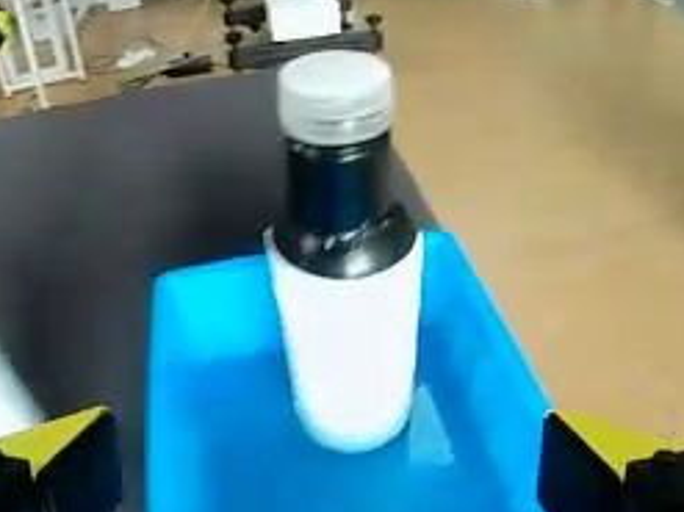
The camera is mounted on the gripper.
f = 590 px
In a Cartesian frame with y pointing up over the image, would subtracting the y of the bottle @ x=342, y=247 from the y of the grey cap @ x=336, y=95 give a positive or negative number?
A: negative
B: positive
=> B
Lit by the same flash from equal distance, which of the bottle @ x=342, y=247 or the grey cap @ x=336, y=95 would block more of the light?
A: the grey cap
B: the bottle
=> B
With y growing downward, would a filter keeping objects whose y is greater than the y of the grey cap @ x=336, y=95 keep the bottle @ x=342, y=247?
A: no
B: yes
=> B
